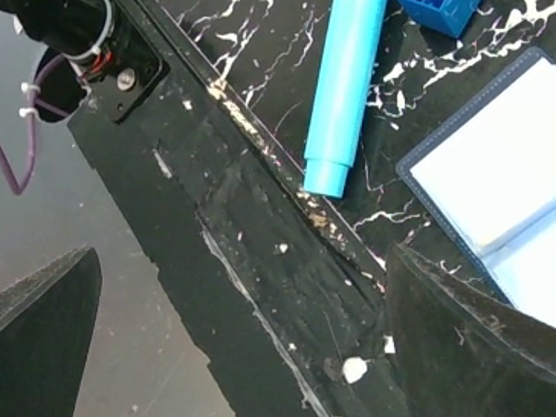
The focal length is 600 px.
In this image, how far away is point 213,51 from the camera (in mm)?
468

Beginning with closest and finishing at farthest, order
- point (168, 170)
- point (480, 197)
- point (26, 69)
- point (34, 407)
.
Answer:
point (34, 407), point (480, 197), point (168, 170), point (26, 69)

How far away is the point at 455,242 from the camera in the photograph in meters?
0.34

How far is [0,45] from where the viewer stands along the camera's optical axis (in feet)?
2.08

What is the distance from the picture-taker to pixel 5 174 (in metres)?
0.53

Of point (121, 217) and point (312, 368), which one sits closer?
point (312, 368)

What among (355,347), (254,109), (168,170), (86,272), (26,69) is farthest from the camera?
(26,69)

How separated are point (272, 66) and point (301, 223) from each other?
0.12 metres

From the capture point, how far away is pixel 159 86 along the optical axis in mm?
495

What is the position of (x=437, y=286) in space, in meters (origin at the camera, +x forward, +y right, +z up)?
(0.116, 0.030, -0.015)

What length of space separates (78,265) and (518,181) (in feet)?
0.86

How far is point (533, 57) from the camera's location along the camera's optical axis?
0.34 m

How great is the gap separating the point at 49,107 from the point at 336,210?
12.80 inches

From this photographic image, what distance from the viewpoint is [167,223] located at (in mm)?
460

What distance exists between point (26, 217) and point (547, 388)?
0.55 metres

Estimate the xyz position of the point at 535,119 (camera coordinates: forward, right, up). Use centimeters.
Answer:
(32.5, 13.8, 4.8)

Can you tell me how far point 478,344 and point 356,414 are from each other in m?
0.29

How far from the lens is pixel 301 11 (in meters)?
0.43

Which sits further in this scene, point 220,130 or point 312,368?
point 220,130

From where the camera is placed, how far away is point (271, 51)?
438 millimetres

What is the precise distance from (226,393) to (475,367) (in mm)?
334

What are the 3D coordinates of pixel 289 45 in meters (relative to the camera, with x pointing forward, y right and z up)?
(0.430, 0.008, 0.118)

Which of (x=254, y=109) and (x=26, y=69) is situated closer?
(x=254, y=109)
